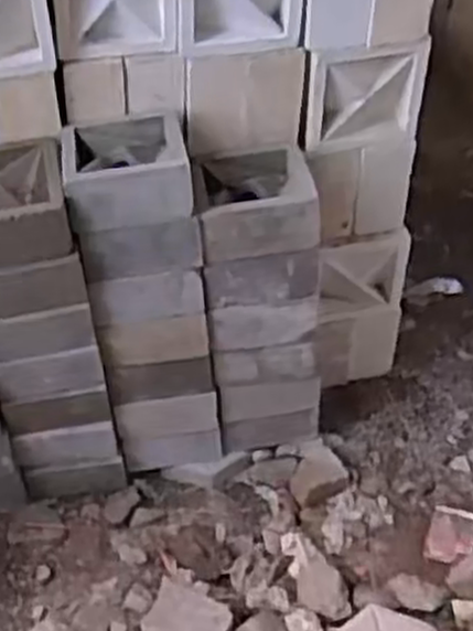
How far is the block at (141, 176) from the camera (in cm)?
149.9
